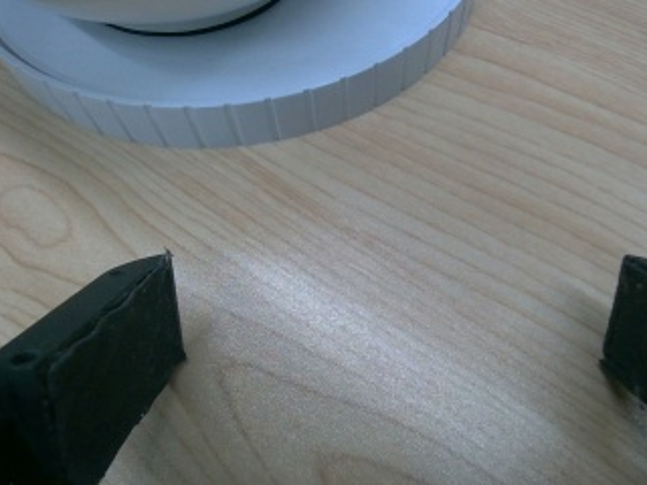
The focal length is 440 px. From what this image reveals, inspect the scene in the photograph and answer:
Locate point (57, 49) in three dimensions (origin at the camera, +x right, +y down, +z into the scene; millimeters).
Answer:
(-75, -54, 128)

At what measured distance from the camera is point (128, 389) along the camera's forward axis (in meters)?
0.070

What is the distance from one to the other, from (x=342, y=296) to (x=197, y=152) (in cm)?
5.8

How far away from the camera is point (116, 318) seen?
66 millimetres

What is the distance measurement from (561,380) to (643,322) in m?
0.025

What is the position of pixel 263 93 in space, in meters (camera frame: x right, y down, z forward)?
(-0.015, -0.037, 0.111)

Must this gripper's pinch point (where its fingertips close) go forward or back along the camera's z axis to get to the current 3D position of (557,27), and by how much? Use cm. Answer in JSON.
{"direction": "forward", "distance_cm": 2.5}

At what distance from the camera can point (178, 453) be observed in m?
0.088

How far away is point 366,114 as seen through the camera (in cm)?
12.5

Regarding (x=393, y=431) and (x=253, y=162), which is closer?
(x=393, y=431)

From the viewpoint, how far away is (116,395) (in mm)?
67

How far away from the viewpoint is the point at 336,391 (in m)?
0.091

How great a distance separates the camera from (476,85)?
127mm

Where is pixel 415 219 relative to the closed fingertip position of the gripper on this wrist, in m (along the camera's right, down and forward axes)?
(0.007, -0.012, -0.003)

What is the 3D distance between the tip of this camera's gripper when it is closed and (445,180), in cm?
2.7

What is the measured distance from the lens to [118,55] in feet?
0.413

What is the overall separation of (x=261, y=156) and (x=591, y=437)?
10.0 cm

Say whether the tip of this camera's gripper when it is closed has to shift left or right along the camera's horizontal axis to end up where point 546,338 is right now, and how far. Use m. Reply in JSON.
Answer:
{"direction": "right", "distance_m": 0.032}

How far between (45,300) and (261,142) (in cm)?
6.5

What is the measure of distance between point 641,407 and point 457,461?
0.040 m

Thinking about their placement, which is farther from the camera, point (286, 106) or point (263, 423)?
point (286, 106)

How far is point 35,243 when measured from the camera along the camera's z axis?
112 millimetres

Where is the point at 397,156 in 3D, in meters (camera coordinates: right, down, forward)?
(0.020, -0.023, 0.117)

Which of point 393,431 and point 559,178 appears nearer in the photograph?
point 393,431
